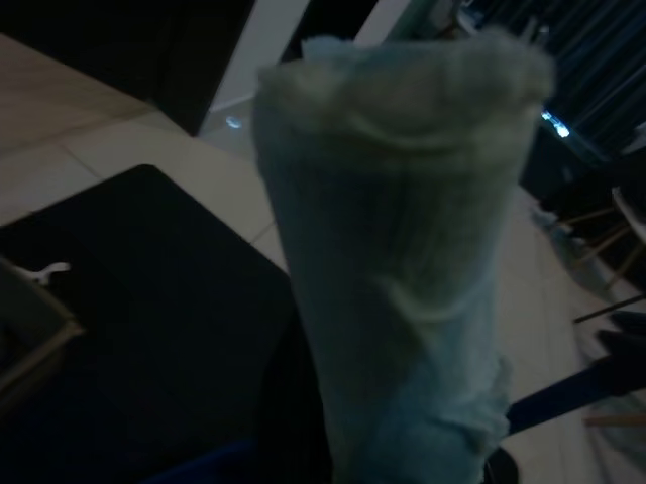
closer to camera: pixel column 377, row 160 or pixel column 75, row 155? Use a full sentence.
Comparing pixel column 377, row 160 with pixel column 75, row 155, the nearer to the camera is pixel column 377, row 160.
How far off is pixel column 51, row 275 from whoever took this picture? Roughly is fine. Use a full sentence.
The image puts pixel column 51, row 275 at a depth of 804 mm.
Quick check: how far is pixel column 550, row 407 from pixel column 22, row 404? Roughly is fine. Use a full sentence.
The vector from pixel column 550, row 407 to pixel column 22, row 404 has a length of 763 mm.
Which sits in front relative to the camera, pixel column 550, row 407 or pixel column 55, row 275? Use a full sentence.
Between pixel column 550, row 407 and pixel column 55, row 275, the lens is nearest to pixel column 550, row 407.
